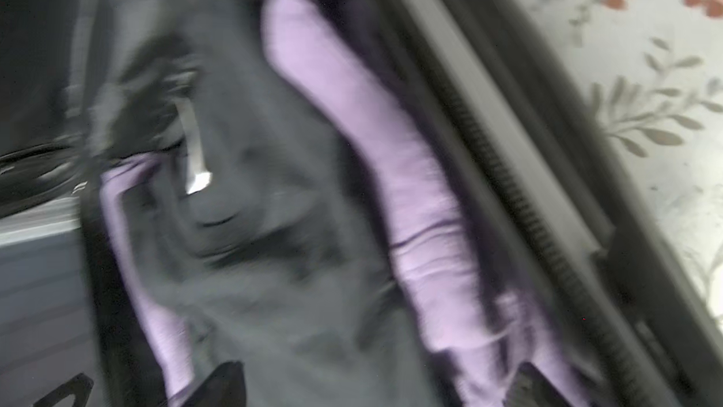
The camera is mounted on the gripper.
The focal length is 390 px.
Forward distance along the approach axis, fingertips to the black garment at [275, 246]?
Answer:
The black garment at [275, 246]: 95 millimetres.
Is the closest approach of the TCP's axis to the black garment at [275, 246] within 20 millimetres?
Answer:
nope
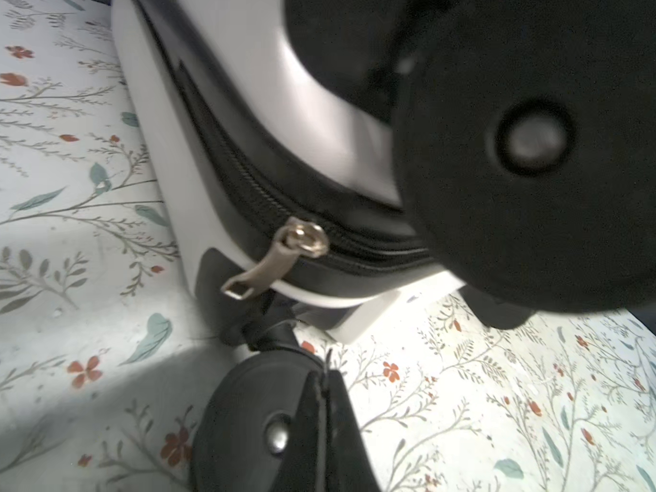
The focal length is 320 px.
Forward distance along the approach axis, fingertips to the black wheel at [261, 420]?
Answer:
The black wheel at [261, 420]: 9 millimetres.
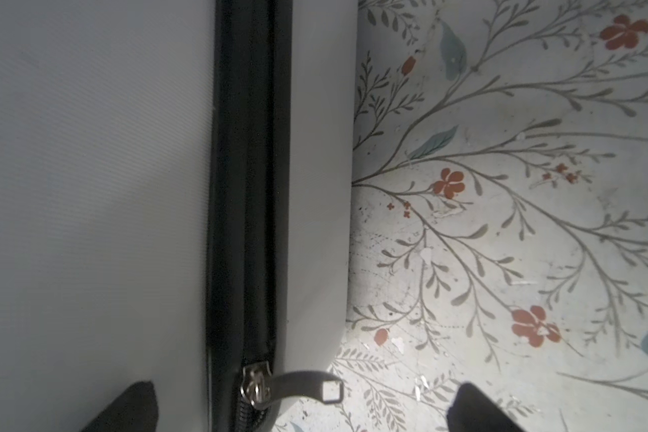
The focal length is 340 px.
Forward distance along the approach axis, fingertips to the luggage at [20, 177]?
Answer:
The luggage at [20, 177]: 5 millimetres.
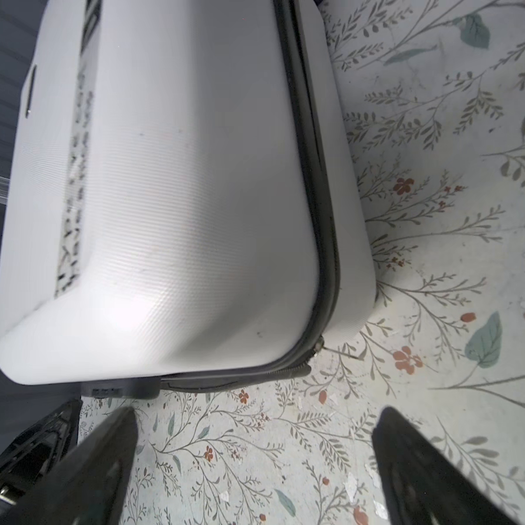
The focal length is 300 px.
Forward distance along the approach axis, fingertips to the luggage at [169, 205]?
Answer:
The luggage at [169, 205]: 36 millimetres.
